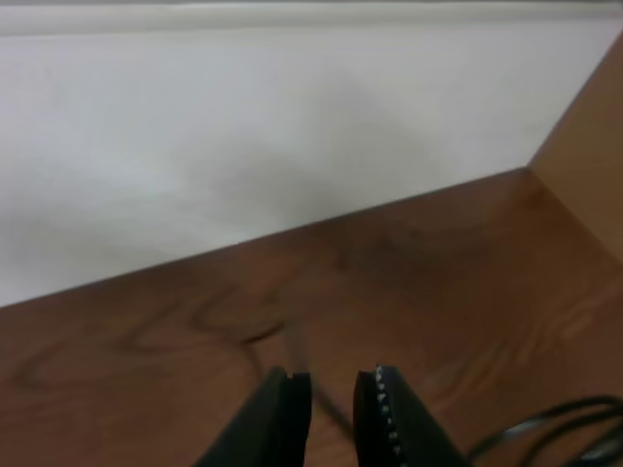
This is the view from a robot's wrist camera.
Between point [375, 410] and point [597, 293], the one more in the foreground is point [375, 410].
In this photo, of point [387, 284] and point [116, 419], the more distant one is point [387, 284].
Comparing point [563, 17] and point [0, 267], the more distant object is point [563, 17].
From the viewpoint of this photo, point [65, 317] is 600 millimeters away.
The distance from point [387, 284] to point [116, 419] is 419 millimeters.
